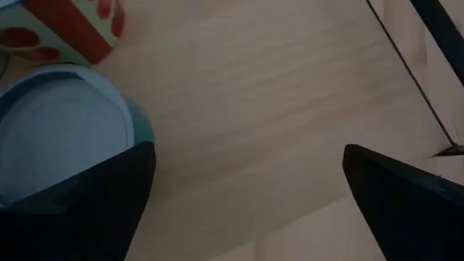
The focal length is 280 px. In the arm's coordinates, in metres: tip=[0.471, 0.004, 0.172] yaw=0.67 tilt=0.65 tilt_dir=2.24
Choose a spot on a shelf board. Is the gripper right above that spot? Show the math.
Shelf board: at (253, 83)
Spot straight below the gripper: (250, 166)
Offset right in the image ~ 0.002 m
Offset up in the image ~ 0.043 m
Image right, in the arm's axes = (cos(yaw), sin(yaw)) = (cos(0.67), sin(0.67)) = (0.784, 0.621)
Image up, in the arm's axes = (-sin(yaw), cos(yaw)) = (-0.621, 0.784)
Move = offset right * image right + offset up * image up = 0.002 * (0.784, 0.621) + 0.043 * (-0.621, 0.784) = (-0.025, 0.035) m
New position = tip + move = (0.471, 0.004) + (-0.025, 0.035) = (0.446, 0.039) m
Distance to move = sqrt((-0.025)**2 + 0.035**2) = 0.043 m
Lined up (within 0.02 m)? 0.043 >= 0.02, so no
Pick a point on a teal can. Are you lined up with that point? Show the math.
Teal can: at (42, 142)
Spot straight below the gripper: (250, 166)
Offset right in the image ~ -0.086 m
Offset up in the image ~ 0.006 m
Image right, in the arm's axes = (cos(yaw), sin(yaw)) = (cos(0.67), sin(0.67)) = (0.784, 0.621)
Image up, in the arm's axes = (-sin(yaw), cos(yaw)) = (-0.621, 0.784)
Move = offset right * image right + offset up * image up = -0.086 * (0.784, 0.621) + 0.006 * (-0.621, 0.784) = (-0.071, -0.049) m
New position = tip + move = (0.471, 0.004) + (-0.071, -0.049) = (0.400, -0.045) m
Distance to move = sqrt((-0.071)**2 + (-0.049)**2) = 0.086 m
Lined up (within 0.02 m)? 0.086 >= 0.02, so no
